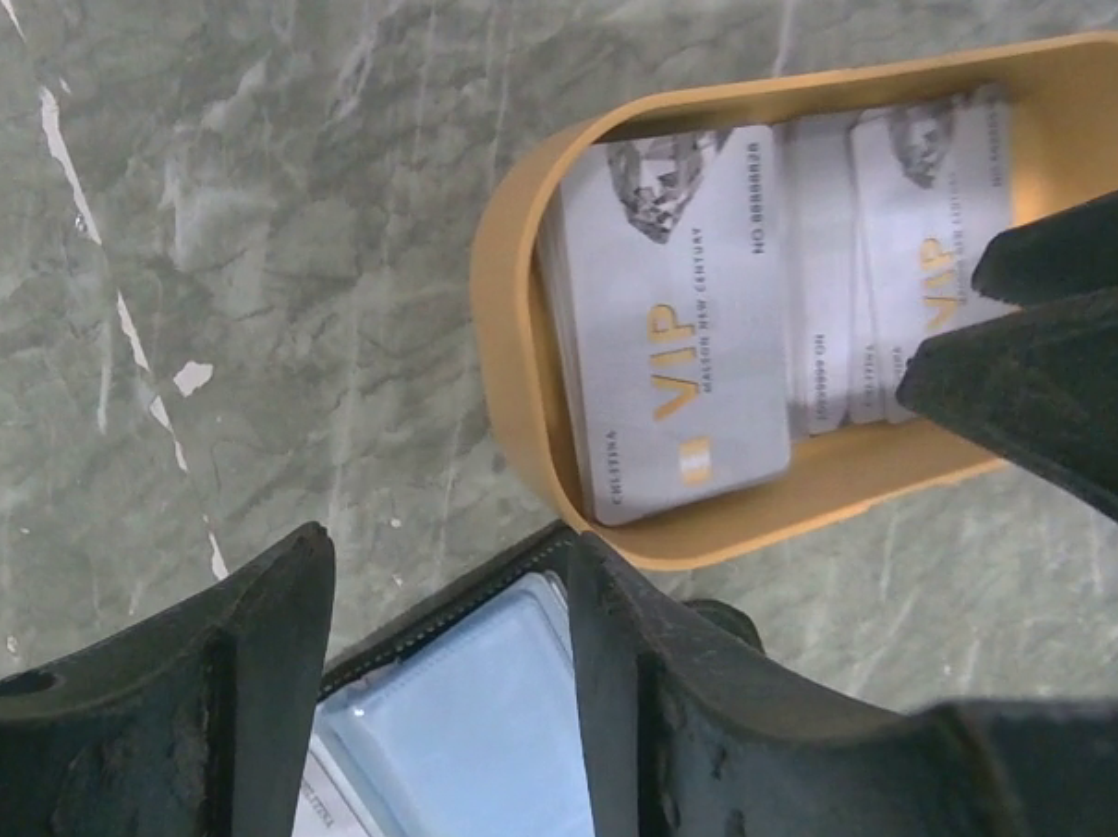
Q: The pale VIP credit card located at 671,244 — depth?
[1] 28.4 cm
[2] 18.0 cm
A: [2]
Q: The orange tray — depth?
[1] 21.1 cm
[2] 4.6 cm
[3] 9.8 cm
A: [1]
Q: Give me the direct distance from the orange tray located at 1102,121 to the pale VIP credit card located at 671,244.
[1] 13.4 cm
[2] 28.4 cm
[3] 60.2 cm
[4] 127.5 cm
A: [1]
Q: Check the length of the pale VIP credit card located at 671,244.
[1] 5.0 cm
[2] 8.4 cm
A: [2]
